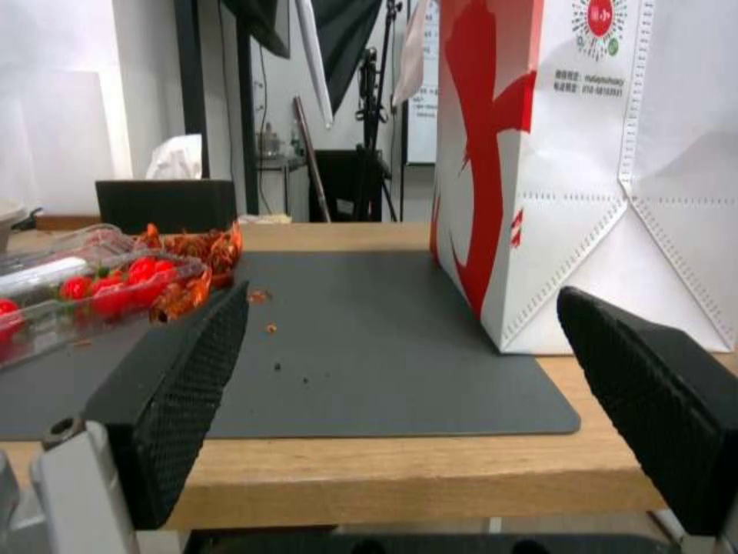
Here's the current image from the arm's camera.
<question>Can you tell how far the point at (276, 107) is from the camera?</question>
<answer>It's about 2737 millimetres away.</answer>
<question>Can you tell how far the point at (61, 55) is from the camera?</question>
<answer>It's about 745 millimetres away.</answer>
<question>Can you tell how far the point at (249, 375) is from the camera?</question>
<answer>It's about 282 millimetres away.</answer>
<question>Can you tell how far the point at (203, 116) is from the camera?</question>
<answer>It's about 924 millimetres away.</answer>
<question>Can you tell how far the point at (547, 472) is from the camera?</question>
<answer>It's about 195 millimetres away.</answer>
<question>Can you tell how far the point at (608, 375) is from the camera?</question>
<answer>It's about 95 millimetres away.</answer>
